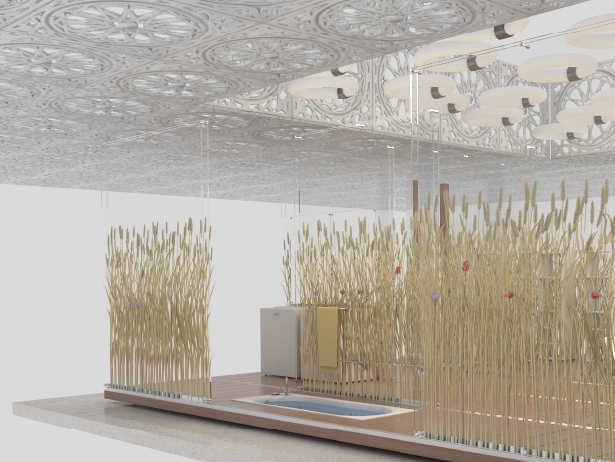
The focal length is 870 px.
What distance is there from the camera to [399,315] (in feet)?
25.8

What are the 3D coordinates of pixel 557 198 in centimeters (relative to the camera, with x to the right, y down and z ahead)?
(152, -19, 536)

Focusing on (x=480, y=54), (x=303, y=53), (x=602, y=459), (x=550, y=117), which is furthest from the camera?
(x=303, y=53)

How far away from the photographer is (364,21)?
575cm

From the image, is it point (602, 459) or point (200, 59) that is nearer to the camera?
point (602, 459)

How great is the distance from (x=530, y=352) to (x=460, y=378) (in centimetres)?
58

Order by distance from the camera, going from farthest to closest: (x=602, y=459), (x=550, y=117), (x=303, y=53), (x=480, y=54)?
(x=303, y=53) → (x=480, y=54) → (x=550, y=117) → (x=602, y=459)

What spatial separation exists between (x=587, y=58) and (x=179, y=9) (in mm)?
2466

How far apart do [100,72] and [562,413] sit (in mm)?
4320

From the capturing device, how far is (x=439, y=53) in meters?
7.46

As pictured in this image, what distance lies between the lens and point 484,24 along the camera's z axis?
586 cm

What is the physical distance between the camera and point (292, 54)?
659 cm

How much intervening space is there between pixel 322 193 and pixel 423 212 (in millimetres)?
2645

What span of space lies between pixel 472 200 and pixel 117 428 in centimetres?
392

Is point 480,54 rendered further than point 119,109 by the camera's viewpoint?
No

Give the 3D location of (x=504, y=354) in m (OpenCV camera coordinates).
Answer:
(1.26, 0.79, 5.59)

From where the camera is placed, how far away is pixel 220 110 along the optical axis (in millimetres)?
8629

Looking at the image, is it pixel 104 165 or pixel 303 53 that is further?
pixel 104 165

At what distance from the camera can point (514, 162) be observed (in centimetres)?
560

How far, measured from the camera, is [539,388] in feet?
17.7

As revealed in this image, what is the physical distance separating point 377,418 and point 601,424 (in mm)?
2294

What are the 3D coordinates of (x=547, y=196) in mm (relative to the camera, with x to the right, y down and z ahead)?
(1469, -208, 5409)

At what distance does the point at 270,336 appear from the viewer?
33.5 ft
